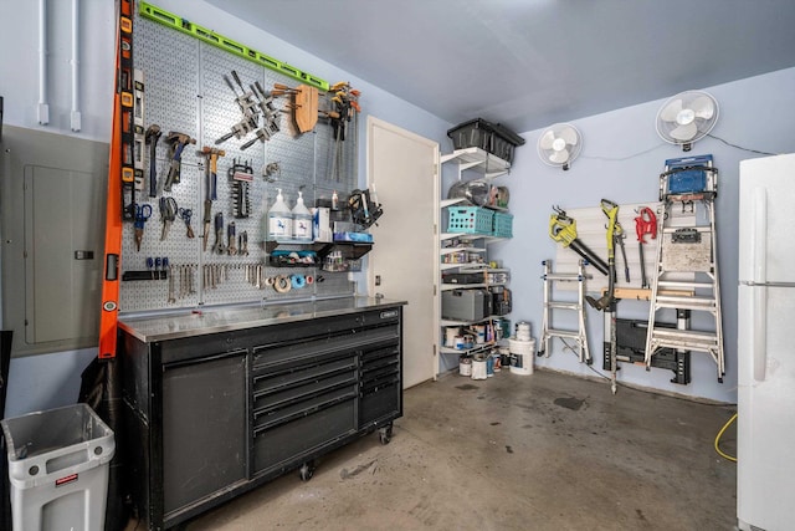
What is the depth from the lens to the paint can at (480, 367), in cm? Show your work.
Edges: (479, 354), (479, 380)
Physical size parallel to the image plane ≈ 25.7 cm
Apparent size = 380 - 354 = 26 px
Focal length ≈ 370 px
Depth = focal length × physical size / apparent size = 370 × 25.7 / 26 = 365.7 cm
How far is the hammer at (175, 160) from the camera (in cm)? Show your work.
Edges: (187, 134), (164, 189)
Physical size parallel to the image plane ≈ 32.2 cm
Apparent size = √((187 - 164)² + (189 - 134)²) = 60 px
Depth = focal length × physical size / apparent size = 370 × 32.2 / 60 = 198.6 cm
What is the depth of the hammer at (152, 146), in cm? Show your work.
Edges: (153, 123), (153, 197)
Physical size parallel to the image plane ≈ 38.4 cm
Apparent size = 197 - 123 = 74 px
Depth = focal length × physical size / apparent size = 370 × 38.4 / 74 = 192.0 cm
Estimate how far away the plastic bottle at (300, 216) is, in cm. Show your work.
Edges: (301, 191), (302, 242)
Physical size parallel to the image plane ≈ 33.0 cm
Apparent size = √((302 - 301)² + (242 - 191)²) = 51 px
Depth = focal length × physical size / apparent size = 370 × 33.0 / 51 = 239.4 cm
